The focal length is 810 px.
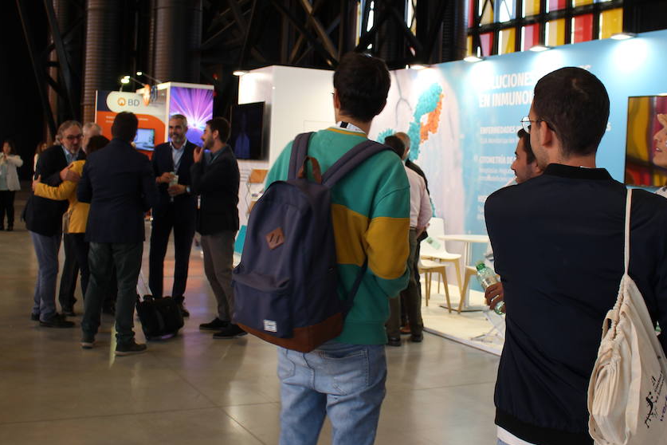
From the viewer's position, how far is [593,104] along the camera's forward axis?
1.44m

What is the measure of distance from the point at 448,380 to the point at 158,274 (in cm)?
269

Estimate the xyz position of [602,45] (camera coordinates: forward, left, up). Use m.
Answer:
(7.00, -2.40, 1.57)

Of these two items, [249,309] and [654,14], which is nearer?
[249,309]

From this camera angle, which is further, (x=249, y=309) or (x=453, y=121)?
(x=453, y=121)

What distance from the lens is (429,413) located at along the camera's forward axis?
13.8 ft

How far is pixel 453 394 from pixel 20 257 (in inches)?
255

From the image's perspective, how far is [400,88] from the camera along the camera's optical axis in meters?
9.74

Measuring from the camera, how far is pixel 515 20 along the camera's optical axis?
15873mm

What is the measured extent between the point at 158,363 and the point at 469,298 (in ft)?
12.3

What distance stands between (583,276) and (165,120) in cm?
1159

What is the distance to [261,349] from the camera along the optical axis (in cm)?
551

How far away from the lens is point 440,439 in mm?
3809

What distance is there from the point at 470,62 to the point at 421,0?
5789 millimetres

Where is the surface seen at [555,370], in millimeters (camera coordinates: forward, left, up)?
(1439, -397, -263)

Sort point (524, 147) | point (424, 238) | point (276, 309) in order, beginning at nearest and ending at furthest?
point (276, 309) < point (524, 147) < point (424, 238)

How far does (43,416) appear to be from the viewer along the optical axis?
3.96 meters

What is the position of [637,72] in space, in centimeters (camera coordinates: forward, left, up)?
(664, -257, 127)

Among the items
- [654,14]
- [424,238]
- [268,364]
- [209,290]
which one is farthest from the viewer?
[654,14]

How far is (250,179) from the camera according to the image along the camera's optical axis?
10.3 metres

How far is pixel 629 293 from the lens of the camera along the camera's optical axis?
1344 mm

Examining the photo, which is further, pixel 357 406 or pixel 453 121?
pixel 453 121

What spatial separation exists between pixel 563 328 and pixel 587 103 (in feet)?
1.34
